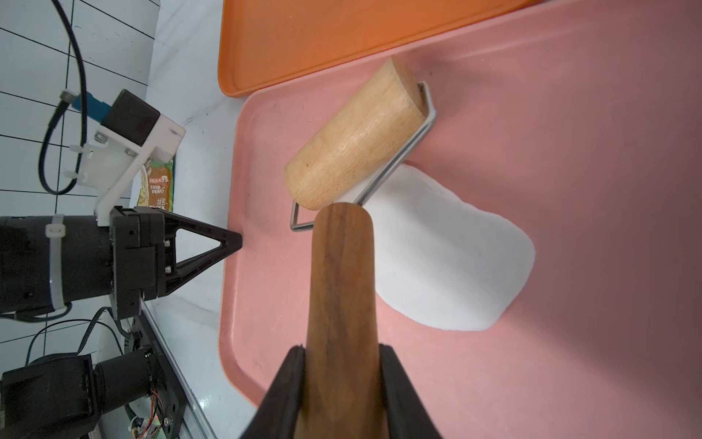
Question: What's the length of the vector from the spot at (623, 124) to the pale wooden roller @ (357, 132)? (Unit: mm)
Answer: 115 mm

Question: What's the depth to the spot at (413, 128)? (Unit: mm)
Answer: 125 mm

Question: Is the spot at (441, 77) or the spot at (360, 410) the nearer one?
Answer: The spot at (360, 410)

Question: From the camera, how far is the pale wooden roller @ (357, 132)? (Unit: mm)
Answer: 134 mm

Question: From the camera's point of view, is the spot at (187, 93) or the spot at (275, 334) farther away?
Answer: The spot at (187, 93)

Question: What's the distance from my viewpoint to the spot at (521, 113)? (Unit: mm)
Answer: 123 mm

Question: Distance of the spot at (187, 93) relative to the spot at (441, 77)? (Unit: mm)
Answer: 365 mm

